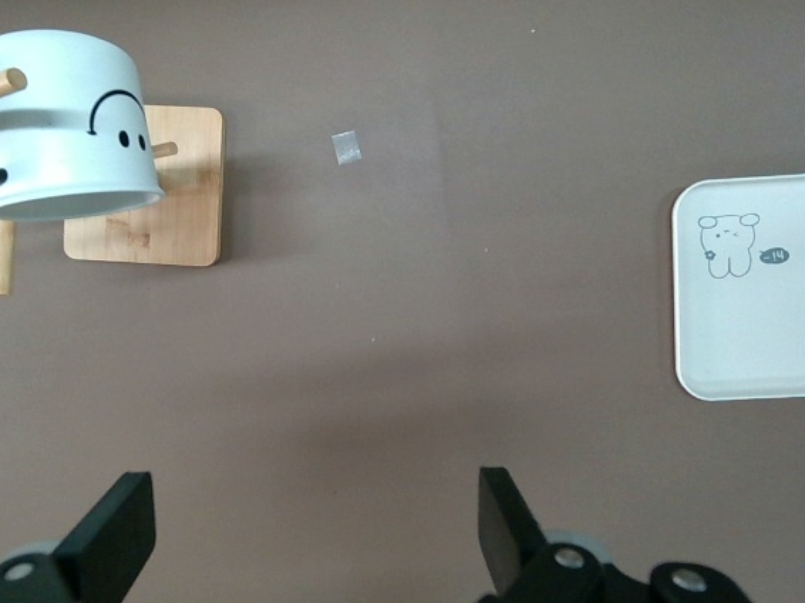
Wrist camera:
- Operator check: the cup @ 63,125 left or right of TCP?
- For alignment with the cup @ 63,125, the direction of travel is left.
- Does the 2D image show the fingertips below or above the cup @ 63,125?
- The fingertips appear below the cup @ 63,125 in the 2D image.
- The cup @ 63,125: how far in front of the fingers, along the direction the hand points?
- The along-axis distance from the fingertips to the cup @ 63,125 works out to 13 centimeters.
